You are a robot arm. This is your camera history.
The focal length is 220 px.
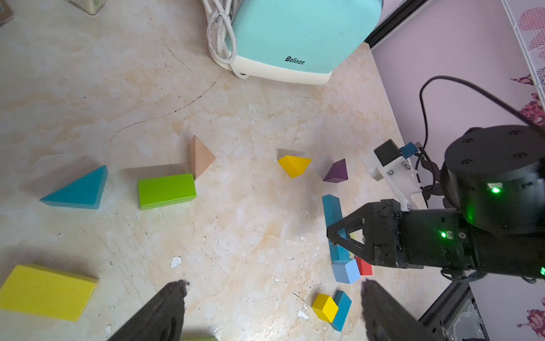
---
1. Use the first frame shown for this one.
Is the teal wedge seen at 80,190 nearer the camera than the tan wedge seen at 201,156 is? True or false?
true
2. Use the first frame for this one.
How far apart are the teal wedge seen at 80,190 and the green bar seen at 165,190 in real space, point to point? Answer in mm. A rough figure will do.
approximately 76 mm
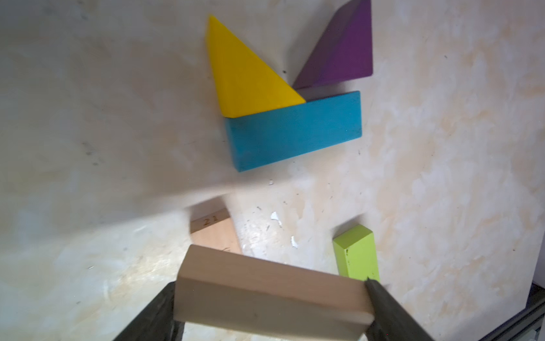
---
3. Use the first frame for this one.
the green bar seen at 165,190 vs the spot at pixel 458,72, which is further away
the spot at pixel 458,72
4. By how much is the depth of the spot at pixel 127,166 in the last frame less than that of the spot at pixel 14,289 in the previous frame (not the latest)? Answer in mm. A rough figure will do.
53 mm
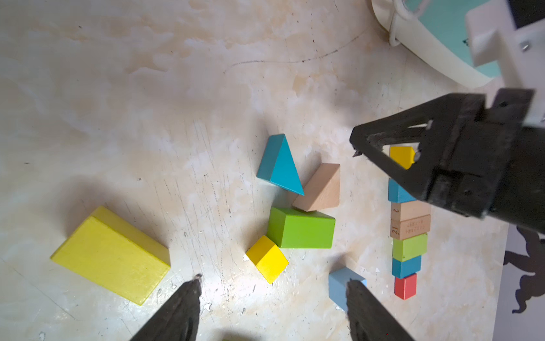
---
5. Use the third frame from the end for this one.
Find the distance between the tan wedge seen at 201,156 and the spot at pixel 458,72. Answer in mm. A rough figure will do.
approximately 720 mm
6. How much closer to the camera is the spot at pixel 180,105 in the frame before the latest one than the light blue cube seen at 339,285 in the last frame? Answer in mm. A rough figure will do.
125 mm
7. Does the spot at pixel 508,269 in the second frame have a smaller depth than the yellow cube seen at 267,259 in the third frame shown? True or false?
false
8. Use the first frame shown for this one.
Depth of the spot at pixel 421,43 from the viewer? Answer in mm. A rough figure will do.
approximately 658 mm
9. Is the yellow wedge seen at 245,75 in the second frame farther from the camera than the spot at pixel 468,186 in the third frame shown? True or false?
false
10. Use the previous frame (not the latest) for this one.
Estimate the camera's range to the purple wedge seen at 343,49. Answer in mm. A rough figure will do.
approximately 119 mm
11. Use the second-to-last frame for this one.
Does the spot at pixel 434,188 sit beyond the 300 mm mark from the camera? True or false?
false
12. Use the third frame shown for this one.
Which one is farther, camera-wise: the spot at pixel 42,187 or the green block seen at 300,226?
the green block seen at 300,226
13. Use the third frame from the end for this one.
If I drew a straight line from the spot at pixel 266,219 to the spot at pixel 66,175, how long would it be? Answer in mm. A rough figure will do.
approximately 250 mm
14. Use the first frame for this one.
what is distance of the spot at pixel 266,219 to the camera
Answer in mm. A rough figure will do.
approximately 342 mm
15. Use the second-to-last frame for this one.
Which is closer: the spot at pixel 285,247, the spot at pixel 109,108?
the spot at pixel 109,108
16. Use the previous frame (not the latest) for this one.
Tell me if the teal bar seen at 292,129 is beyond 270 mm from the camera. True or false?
false
